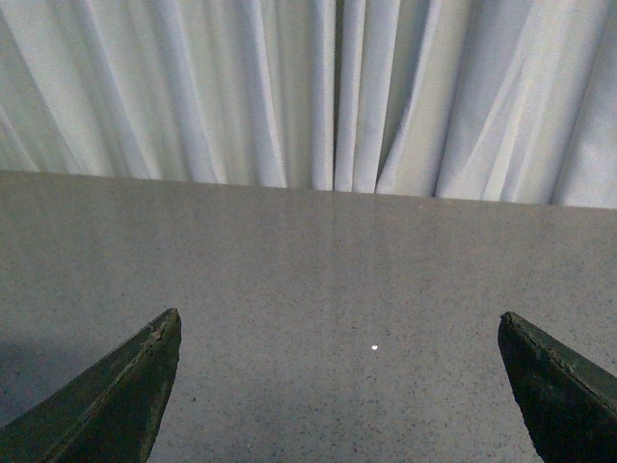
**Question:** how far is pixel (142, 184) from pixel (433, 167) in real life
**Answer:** 54.0 cm.

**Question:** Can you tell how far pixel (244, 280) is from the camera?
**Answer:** 48.0 cm.

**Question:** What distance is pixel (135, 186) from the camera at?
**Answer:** 73.4 cm.

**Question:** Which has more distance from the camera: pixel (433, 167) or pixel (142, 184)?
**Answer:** Pixel (142, 184).

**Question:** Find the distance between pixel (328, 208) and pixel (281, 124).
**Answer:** 16.3 cm.

